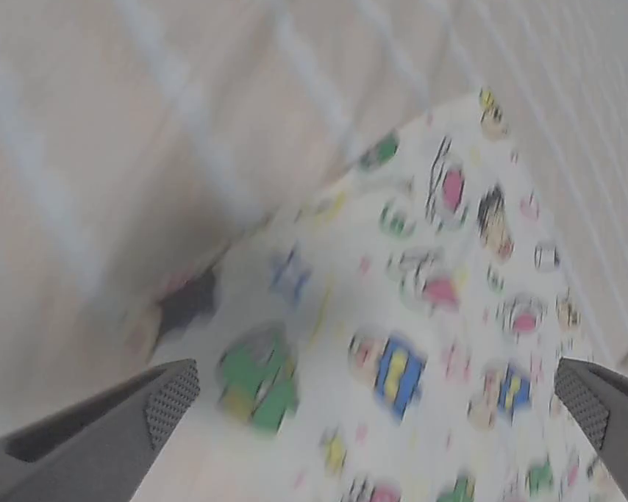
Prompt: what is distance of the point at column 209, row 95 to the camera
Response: 7.1 inches

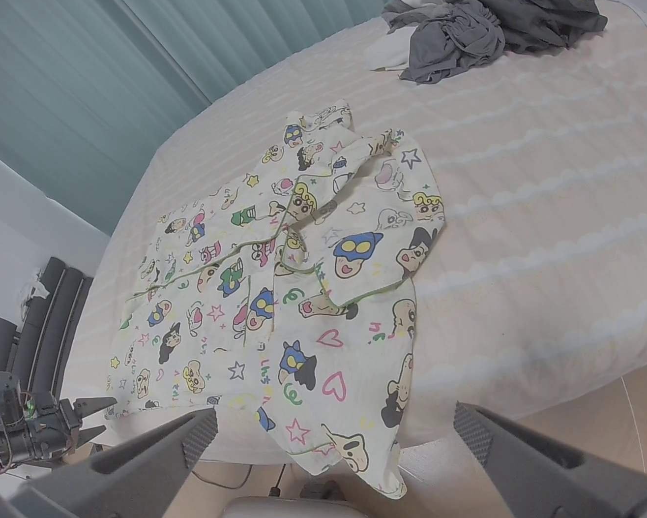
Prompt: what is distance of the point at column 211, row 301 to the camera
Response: 13.0 inches

